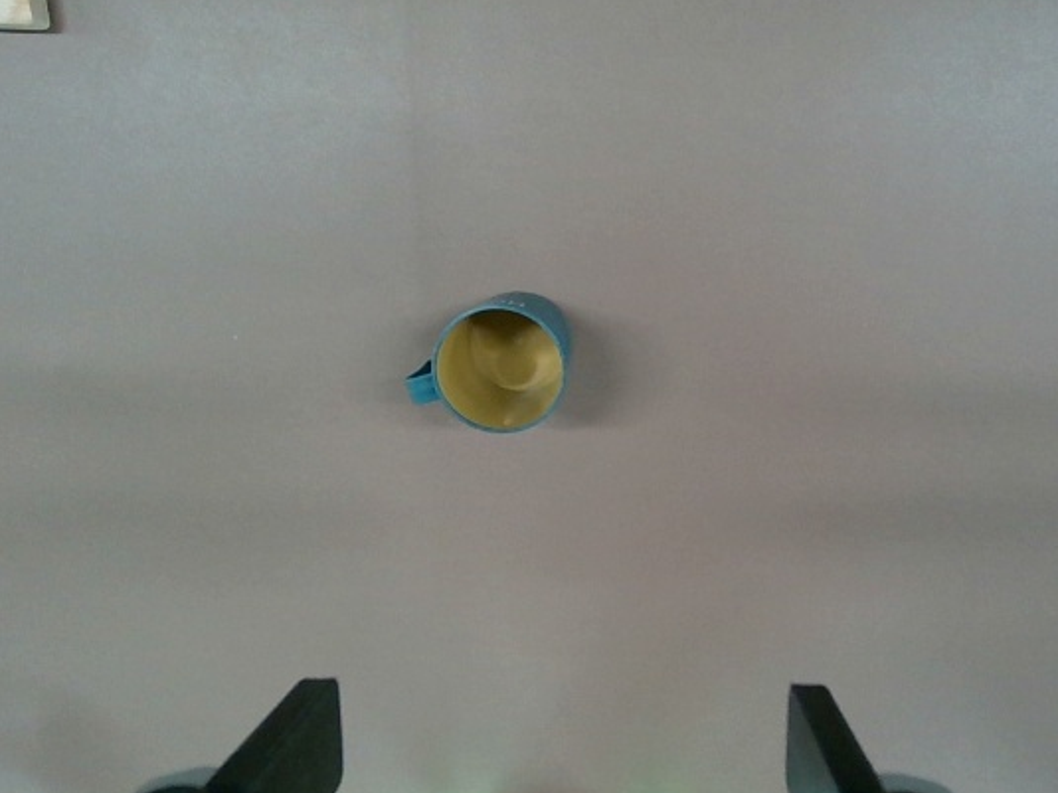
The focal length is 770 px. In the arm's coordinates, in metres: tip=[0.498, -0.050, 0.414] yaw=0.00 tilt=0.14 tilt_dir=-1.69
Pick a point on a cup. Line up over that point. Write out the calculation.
Cup: pixel (495, 370)
Spot straight below the gripper: (610, 359)
Offset right in the image ~ -0.085 m
Offset up in the image ~ -0.007 m
Image right, in the arm's axes = (cos(yaw), sin(yaw)) = (cos(0.00), sin(0.00)) = (1.000, 0.000)
Image up, in the arm's axes = (-sin(yaw), cos(yaw)) = (0.000, 1.000)
Move = offset right * image right + offset up * image up = -0.085 * (1.000, 0.000) + (-0.007) * (0.000, 1.000) = (-0.085, -0.007) m
New position = tip + move = (0.498, -0.050) + (-0.085, -0.007) = (0.413, -0.057) m
Distance to move = sqrt((-0.085)**2 + (-0.007)**2) = 0.085 m
Lined up before the move (within 0.02 m)? 0.085 >= 0.02, so no
